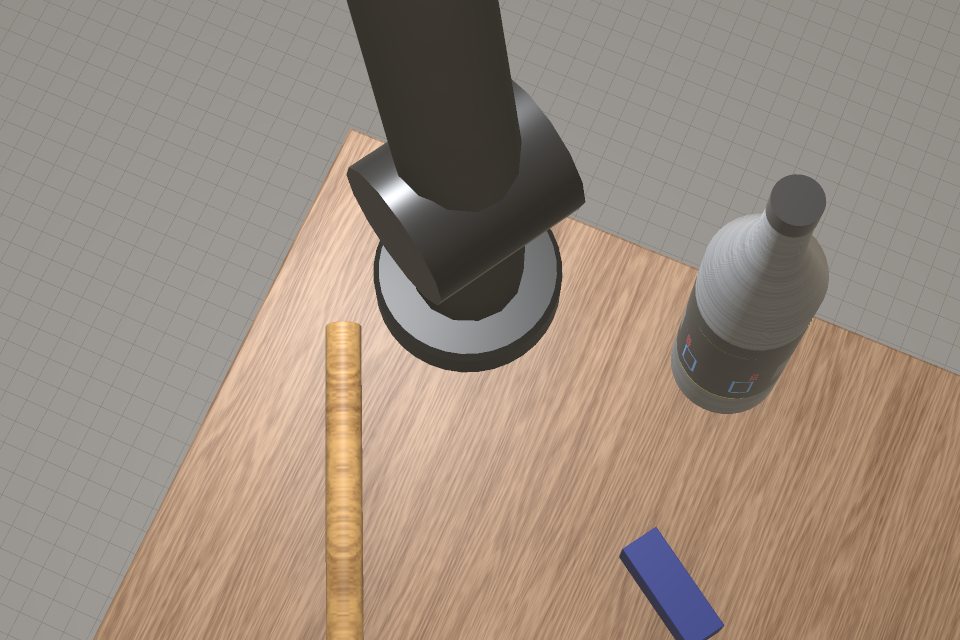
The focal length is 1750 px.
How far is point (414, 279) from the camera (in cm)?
108.8
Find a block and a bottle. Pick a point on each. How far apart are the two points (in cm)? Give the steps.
Block: pixel (670, 588), depth: about 114.6 cm
Bottle: pixel (752, 300), depth: about 102.0 cm
Offset in the image plane: about 19.0 cm
Depth offset = 114.6 - 102.0 = 12.6 cm
Straight-line distance = sqrt(offset in the image plane^2 + depth offset^2) = sqrt(19.0^2 + 12.6^2) = 22.8 cm
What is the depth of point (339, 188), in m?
1.268
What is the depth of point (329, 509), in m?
1.173
